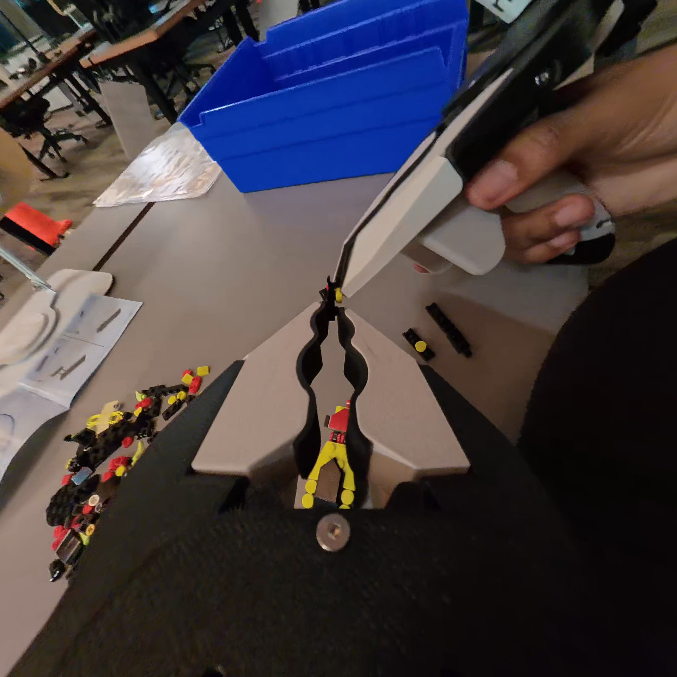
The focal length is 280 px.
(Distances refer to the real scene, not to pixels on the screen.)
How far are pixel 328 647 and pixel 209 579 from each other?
0.80 inches

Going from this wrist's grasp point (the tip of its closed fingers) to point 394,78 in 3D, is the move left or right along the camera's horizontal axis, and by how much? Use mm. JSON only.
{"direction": "right", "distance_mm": 47}

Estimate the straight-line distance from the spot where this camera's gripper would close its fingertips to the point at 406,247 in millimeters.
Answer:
53

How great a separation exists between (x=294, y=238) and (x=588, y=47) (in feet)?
0.863

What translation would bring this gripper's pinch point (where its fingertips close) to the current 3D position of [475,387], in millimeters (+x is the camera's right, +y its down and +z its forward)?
(91, 47, 36)

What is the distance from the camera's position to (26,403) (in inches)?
12.09

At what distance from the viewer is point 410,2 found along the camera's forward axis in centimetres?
33.3

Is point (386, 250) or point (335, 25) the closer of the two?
point (386, 250)

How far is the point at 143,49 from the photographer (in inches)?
64.97

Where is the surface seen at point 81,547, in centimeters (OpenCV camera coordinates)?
(-19.5, 15.9, 21.6)

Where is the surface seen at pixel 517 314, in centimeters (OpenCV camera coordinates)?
(12.8, -1.7, 20.3)

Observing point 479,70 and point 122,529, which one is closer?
point 122,529

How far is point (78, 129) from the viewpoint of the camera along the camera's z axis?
12.909 ft

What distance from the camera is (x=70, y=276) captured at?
1.417 feet

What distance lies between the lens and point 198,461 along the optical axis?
66 mm

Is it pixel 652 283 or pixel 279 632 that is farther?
pixel 652 283

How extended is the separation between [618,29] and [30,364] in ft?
1.922

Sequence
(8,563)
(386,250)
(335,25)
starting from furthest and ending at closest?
(335,25) > (8,563) > (386,250)

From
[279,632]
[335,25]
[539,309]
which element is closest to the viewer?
[279,632]

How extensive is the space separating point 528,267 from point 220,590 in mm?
257

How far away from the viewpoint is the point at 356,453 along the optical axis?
77 millimetres

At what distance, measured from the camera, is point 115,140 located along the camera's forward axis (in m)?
3.254

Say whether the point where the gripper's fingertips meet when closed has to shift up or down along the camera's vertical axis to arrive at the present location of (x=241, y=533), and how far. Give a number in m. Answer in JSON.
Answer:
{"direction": "down", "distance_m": 0.049}

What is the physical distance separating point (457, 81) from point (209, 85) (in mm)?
298

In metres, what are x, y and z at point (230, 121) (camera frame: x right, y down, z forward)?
(-0.115, -0.233, 0.304)

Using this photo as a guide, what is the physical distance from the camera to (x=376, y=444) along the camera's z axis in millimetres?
70
